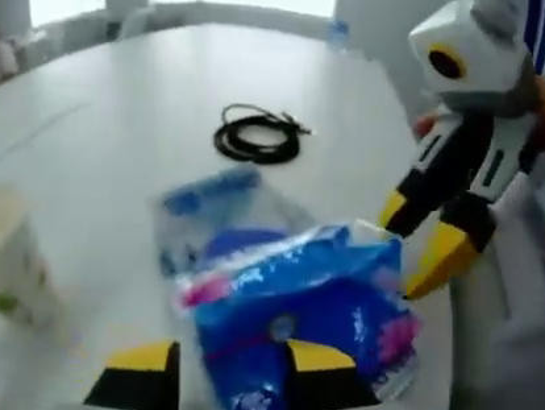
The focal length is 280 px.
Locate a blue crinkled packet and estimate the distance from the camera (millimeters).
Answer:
(257, 313), 127 millimeters

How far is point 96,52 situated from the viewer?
2.580 feet

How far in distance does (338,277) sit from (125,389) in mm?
115

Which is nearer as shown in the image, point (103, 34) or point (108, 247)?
point (108, 247)

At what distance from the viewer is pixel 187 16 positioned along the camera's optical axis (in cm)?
211.8

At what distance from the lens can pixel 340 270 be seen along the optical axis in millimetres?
147

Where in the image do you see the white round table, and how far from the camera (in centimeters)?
(125, 86), 46.3 centimeters

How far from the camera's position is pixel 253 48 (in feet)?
3.018

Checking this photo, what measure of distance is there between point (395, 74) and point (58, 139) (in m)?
2.310

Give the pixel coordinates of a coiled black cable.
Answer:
(257, 133)

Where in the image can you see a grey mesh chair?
[533,351]

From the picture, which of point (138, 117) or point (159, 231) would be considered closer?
point (159, 231)

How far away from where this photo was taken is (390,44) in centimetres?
180.7

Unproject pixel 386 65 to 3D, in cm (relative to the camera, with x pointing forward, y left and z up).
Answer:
(192.1, -94.9, 111.6)

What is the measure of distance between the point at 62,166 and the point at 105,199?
0.097 m

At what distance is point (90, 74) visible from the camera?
535 millimetres

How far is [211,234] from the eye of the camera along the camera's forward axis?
0.657ft

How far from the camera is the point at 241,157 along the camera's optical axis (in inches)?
11.96

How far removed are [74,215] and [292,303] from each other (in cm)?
20.1

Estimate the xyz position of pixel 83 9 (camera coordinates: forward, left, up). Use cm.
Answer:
(216.0, 209.9, 243.8)

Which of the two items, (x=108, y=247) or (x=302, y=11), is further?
(x=302, y=11)
